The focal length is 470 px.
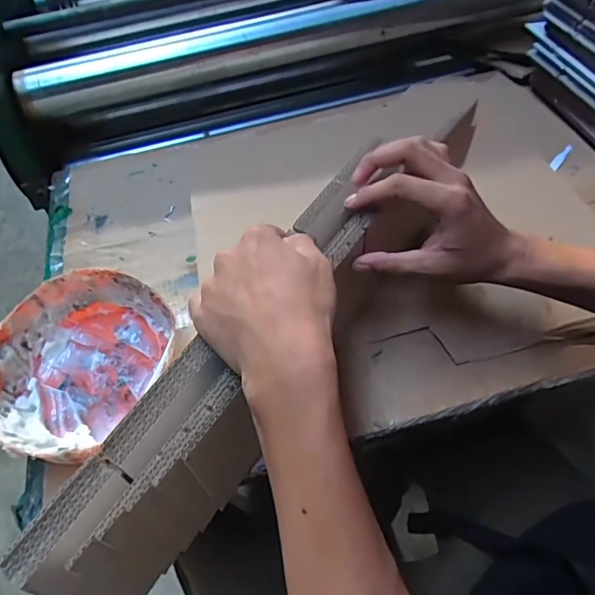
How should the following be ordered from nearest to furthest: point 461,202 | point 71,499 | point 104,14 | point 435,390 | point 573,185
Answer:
point 71,499
point 461,202
point 435,390
point 573,185
point 104,14

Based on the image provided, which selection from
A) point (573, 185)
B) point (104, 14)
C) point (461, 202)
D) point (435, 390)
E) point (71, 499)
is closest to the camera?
point (71, 499)

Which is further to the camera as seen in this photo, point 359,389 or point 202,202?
point 202,202

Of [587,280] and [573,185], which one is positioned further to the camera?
[573,185]

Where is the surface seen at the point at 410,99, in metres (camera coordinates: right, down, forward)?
(0.172, -0.308, 0.718)

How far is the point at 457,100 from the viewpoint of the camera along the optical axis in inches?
28.63

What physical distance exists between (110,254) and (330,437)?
1.400ft

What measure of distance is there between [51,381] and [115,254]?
172 millimetres

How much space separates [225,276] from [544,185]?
18.84 inches

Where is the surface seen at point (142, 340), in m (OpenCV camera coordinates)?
(-0.166, 0.043, 0.497)

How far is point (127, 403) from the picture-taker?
0.460m

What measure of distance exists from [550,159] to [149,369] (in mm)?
565

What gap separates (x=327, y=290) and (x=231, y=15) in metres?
0.700

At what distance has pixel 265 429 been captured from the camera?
27.1 centimetres

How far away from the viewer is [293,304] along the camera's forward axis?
0.922ft

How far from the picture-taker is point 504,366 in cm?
47.5

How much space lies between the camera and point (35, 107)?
2.075 ft

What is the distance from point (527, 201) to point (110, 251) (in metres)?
0.520

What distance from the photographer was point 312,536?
0.253 m

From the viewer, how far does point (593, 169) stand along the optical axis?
61.1cm

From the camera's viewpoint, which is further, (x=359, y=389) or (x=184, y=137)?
(x=184, y=137)

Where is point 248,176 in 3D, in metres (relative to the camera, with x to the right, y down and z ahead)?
(-0.069, -0.168, 0.634)

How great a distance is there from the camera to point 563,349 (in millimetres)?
483
